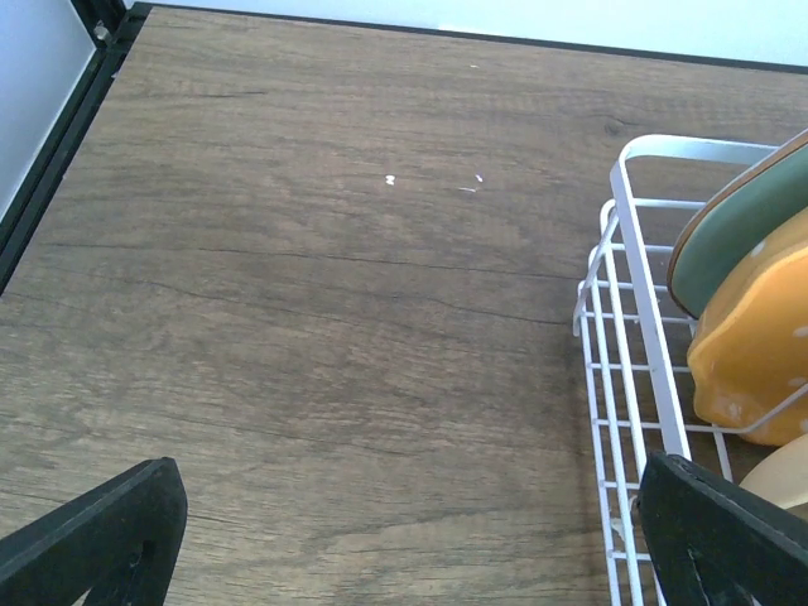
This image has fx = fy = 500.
- What does the arm have to do, in the gripper's frame, to bring its fingertips to the green plate at pixel [740, 221]? Answer in a sentence.
- Relative to the jaws and in their own frame, the green plate at pixel [740, 221] is 132 mm to the right, 20 mm up and 120 mm forward.
- How deep is the orange plate at pixel [758, 341] relative to the fingertips, in the gripper's pointing direction? Answer in a sentence.
- In the gripper's forward direction, the gap from the tips to the orange plate at pixel [758, 341] measures 111 mm.
- Relative to the gripper, how far over to the left or right is the orange plate at pixel [758, 341]? Answer in a sentence.
- Compared with the fingertips, the orange plate at pixel [758, 341] sits off to the side by 147 mm to the right.
